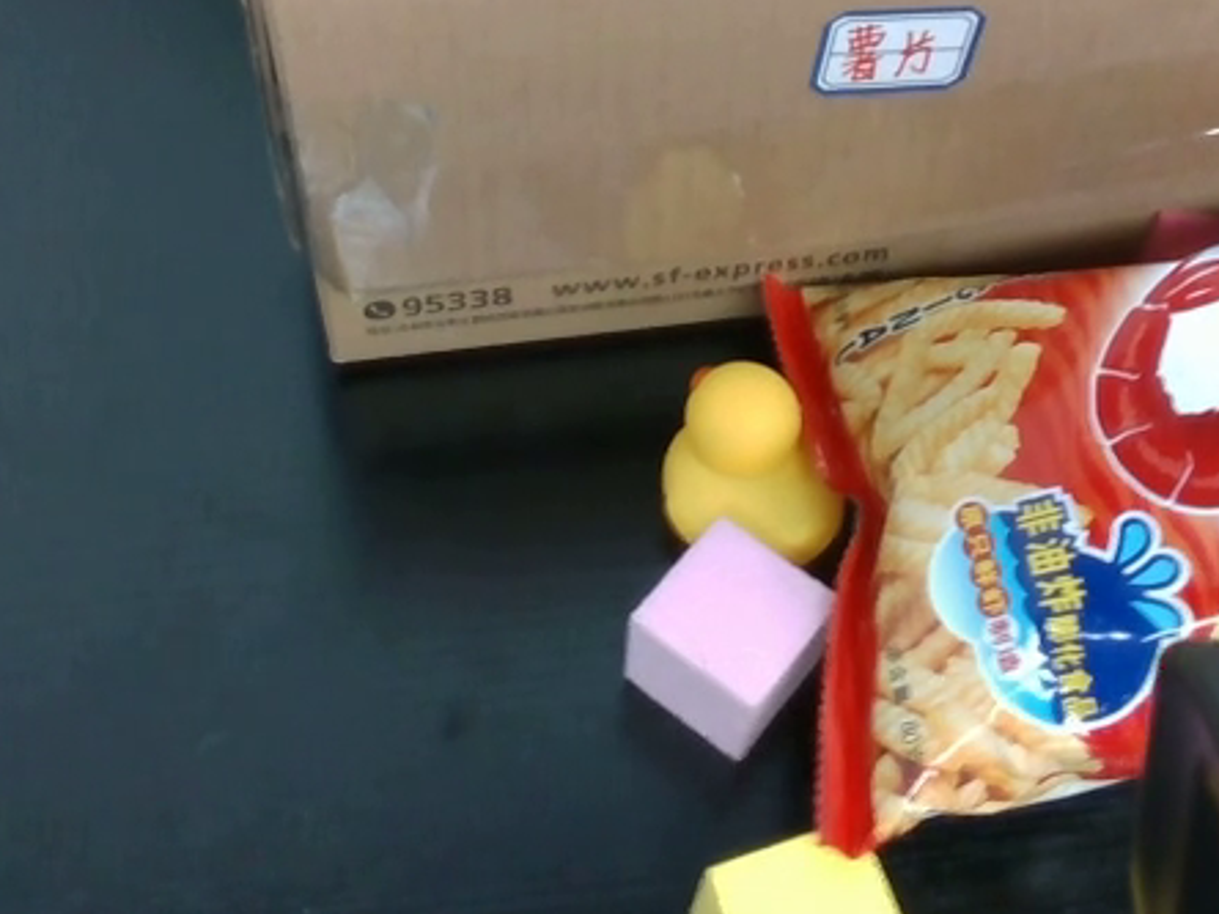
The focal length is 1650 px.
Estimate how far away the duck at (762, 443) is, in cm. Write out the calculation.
Real size ≈ 4.2 cm
Endpoints: (745, 531), (776, 372)
Apparent size = √((776 - 745)² + (531 - 372)²) = 162 px
Depth = focal length · real size / apparent size = 1650 · 4.2 / 162 = 42.8 cm
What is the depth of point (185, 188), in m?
0.515
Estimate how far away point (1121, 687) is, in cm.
35.5
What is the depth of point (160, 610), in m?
0.429
